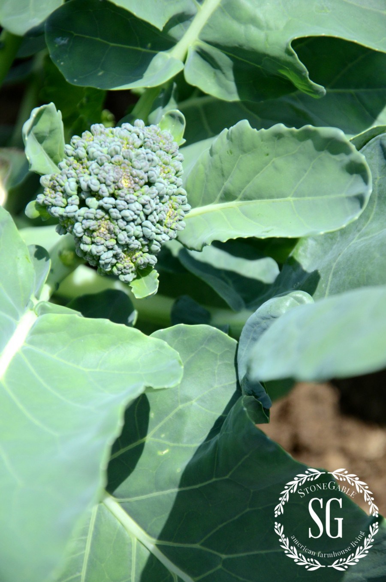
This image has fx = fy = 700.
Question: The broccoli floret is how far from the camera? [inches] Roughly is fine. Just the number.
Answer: 13

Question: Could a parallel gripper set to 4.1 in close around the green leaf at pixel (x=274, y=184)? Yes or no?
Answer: yes

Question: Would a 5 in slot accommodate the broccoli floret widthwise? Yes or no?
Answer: yes

